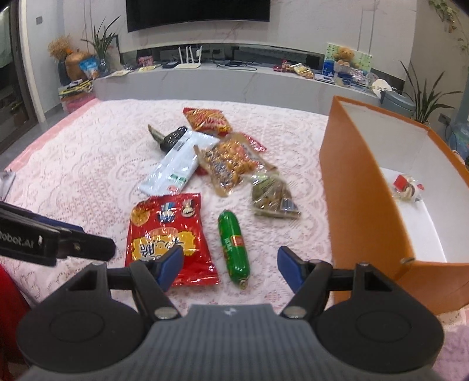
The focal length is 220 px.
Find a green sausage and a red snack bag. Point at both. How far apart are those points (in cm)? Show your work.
Green sausage: pixel (235, 251), depth ≈ 20.6 cm
Red snack bag: pixel (165, 221), depth ≈ 22.0 cm
Offset across the image ≈ 7.7 cm
Depth offset = 22.0 - 20.6 = 1.4 cm
Total distance = √(offset across the image² + depth offset²) = √(7.7² + 1.4²) = 7.8 cm
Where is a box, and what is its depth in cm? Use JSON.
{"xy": [354, 216], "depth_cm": 18.3}
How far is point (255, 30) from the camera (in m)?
1.30
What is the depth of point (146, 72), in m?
1.46
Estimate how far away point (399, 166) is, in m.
0.33
